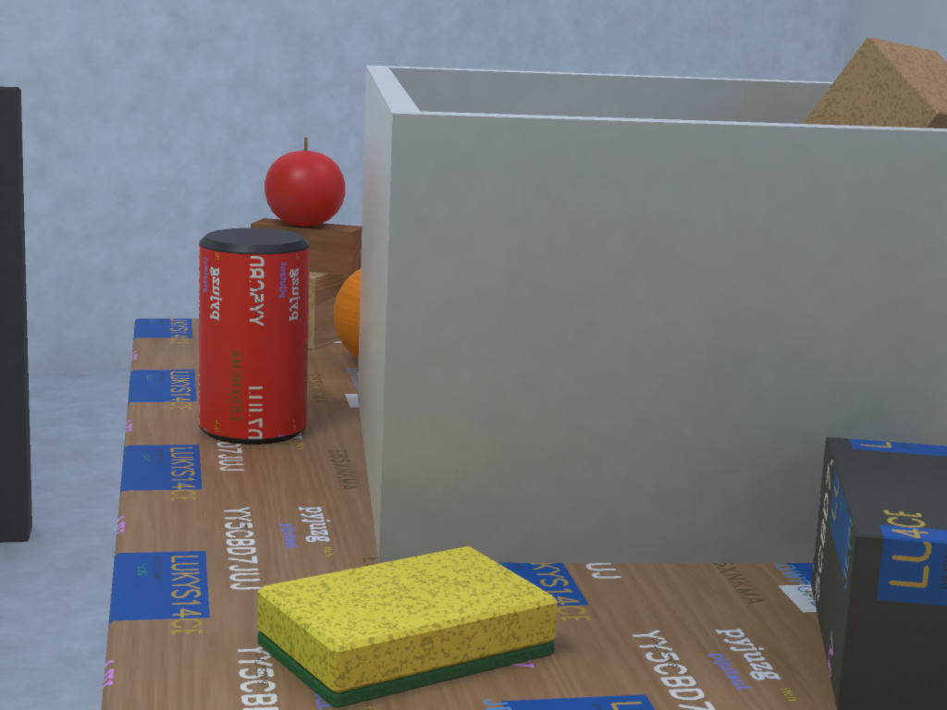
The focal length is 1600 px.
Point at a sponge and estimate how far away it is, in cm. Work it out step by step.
Pixel: (404, 624)
Endpoints: (269, 652), (554, 597)
Apparent size = √((554 - 269)² + (652 - 597)²) = 290 px
True size ≈ 12.3 cm
Depth = focal length · true size / apparent size = 1600 · 12.3 / 290 = 67.9 cm
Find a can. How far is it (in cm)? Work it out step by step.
Pixel: (253, 335)
Endpoints: (254, 228), (254, 444)
Apparent size = 444 - 228 = 216 px
True size ≈ 13.0 cm
Depth = focal length · true size / apparent size = 1600 · 13.0 / 216 = 96.3 cm
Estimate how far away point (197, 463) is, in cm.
92.5
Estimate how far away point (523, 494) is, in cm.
78.8
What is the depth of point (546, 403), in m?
0.777
